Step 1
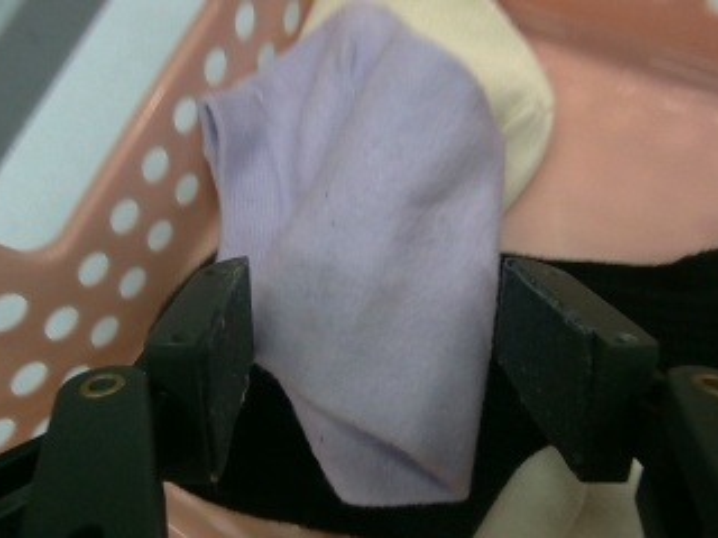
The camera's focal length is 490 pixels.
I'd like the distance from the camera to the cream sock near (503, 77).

0.13 m

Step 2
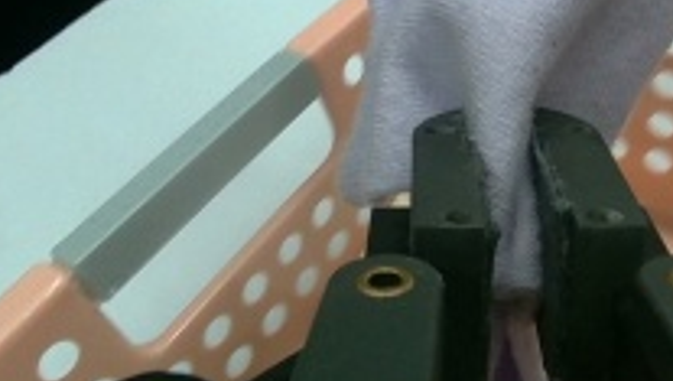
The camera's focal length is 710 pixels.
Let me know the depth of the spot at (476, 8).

0.09 m

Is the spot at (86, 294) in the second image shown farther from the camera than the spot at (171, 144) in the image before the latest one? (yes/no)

yes

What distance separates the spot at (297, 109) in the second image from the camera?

0.20 m

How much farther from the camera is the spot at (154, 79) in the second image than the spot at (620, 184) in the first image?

0.23 m

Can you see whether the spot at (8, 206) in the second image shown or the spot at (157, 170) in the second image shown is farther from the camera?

the spot at (8, 206) in the second image shown

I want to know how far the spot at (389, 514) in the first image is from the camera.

0.12 m

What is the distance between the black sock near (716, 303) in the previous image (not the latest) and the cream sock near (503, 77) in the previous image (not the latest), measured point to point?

0.07 m

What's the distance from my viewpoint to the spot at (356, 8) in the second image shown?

0.21 m

